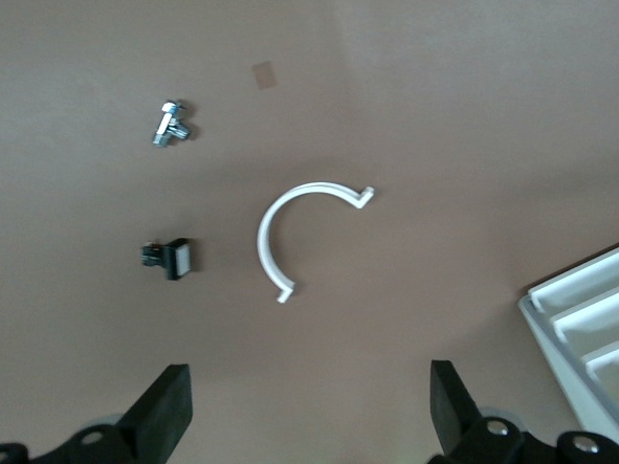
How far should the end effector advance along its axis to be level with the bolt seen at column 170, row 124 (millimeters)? ~347 millimetres
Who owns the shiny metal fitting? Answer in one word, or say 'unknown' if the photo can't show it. Unknown
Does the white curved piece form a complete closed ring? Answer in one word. No
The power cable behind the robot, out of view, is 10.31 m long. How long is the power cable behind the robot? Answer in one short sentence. The power cable is 10.31 m long.
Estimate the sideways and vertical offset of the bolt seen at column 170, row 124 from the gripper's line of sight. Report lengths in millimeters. left 197 millimetres; up 147 millimetres
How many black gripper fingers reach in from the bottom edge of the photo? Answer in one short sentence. There are two black gripper fingers.
